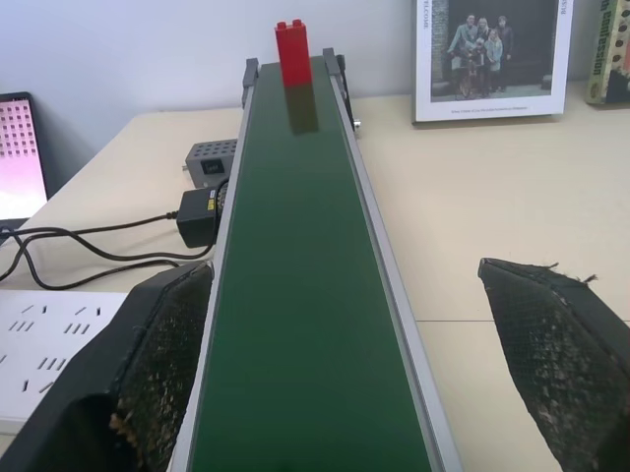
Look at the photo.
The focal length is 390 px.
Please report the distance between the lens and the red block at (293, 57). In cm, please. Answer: 42.0cm
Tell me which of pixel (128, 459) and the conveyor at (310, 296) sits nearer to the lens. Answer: pixel (128, 459)
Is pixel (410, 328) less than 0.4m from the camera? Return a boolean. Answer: true
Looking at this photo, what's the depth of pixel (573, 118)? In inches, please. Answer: 18.4in
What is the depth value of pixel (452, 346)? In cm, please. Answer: 23.5cm
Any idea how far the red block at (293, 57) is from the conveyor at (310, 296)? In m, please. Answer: 0.323m
